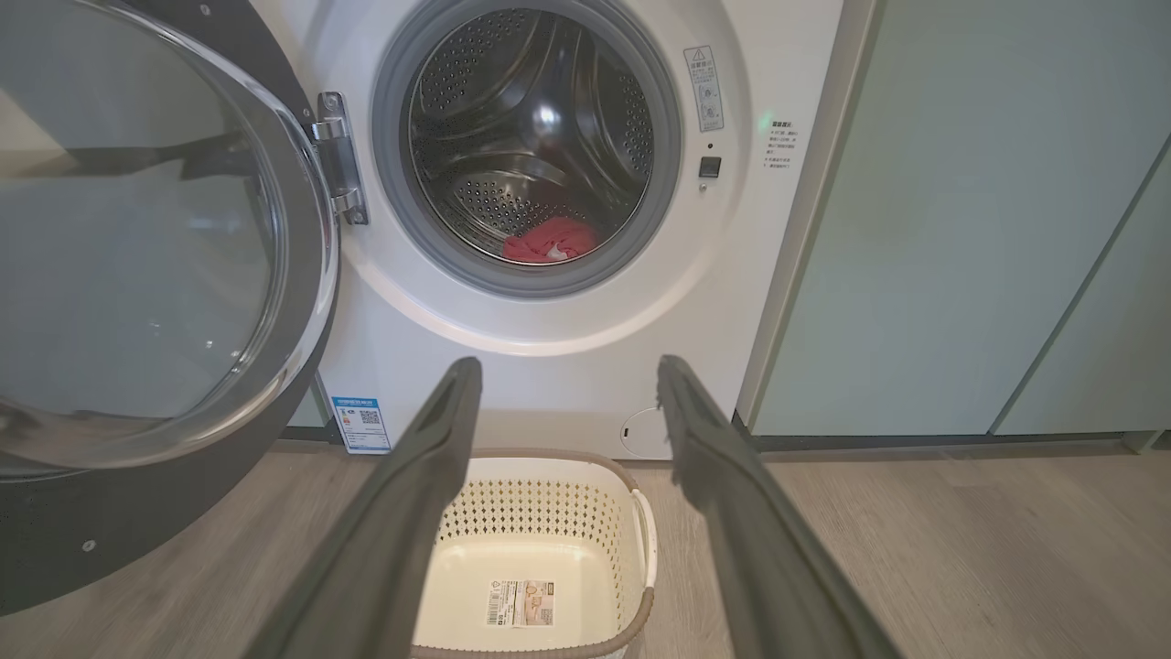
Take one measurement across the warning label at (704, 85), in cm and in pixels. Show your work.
Real size: about 8.1 cm
Edge pixels: (696, 47), (714, 130)
Apparent size = sqrt((714 - 696)^2 + (130 - 47)^2) = 85 px
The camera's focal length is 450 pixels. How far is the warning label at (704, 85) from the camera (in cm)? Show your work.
Depth = focal length * real size / apparent size = 450 * 8.1 / 85 = 42.9 cm
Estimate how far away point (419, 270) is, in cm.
55.7
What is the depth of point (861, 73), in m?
0.435
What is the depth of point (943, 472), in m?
0.750
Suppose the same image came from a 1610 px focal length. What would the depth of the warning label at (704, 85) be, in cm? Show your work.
Depth = focal length * real size / apparent size = 1610 * 8.1 / 85 = 153.4 cm
